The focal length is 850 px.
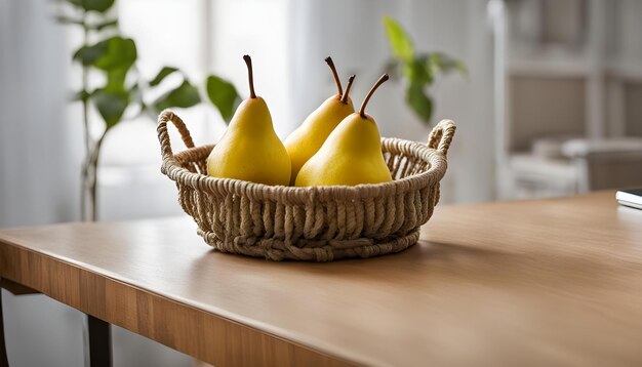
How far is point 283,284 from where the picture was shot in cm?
69

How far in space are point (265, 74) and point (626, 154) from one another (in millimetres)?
1271

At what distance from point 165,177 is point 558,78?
1.89 metres

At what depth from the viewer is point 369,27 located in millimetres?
2793

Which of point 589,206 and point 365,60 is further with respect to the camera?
point 365,60

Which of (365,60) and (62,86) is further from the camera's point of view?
(365,60)

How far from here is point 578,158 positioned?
282 centimetres

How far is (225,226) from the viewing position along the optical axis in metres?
0.81

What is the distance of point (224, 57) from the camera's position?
2.53 m

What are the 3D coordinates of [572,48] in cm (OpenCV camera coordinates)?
(108, -58, 363)

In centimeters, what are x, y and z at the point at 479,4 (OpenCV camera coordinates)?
(58, -65, 308)

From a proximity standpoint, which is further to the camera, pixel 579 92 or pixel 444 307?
pixel 579 92

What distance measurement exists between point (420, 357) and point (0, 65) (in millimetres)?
1843

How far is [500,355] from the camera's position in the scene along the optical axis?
0.48 metres

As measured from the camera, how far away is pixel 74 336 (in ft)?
7.25

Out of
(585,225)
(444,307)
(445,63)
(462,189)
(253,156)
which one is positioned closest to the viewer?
(444,307)

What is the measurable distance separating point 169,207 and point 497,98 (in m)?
1.43

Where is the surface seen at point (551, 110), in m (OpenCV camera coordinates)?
(0.96, -0.31, 3.55)

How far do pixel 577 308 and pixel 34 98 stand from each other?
5.89ft

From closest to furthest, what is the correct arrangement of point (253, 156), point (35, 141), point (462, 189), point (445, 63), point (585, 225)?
point (253, 156) < point (585, 225) < point (35, 141) < point (445, 63) < point (462, 189)

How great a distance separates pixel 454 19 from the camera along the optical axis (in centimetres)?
301

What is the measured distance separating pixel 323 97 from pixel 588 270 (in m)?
1.96

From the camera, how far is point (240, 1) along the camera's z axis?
2.54 m
